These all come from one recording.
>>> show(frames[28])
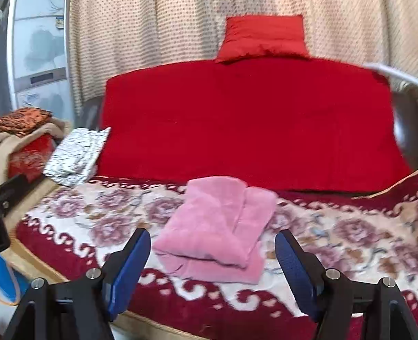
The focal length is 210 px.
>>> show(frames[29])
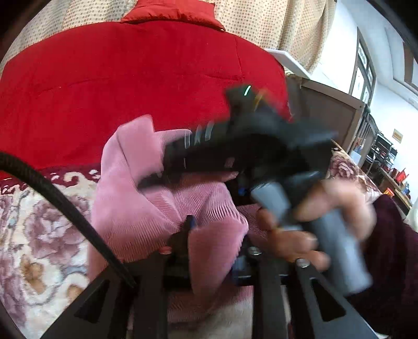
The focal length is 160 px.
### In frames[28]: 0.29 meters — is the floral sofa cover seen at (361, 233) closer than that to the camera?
No

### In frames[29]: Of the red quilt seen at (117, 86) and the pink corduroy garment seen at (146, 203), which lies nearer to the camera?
pink corduroy garment

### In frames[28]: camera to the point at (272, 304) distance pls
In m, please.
0.307

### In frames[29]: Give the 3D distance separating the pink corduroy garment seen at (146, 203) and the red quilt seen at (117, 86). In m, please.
0.434

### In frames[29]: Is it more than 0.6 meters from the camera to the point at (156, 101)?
No

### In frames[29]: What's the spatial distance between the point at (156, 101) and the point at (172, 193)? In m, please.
0.377

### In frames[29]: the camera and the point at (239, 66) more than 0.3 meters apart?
Yes

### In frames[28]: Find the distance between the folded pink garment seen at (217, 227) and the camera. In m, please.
0.386

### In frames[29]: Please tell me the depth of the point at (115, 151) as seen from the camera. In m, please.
0.125

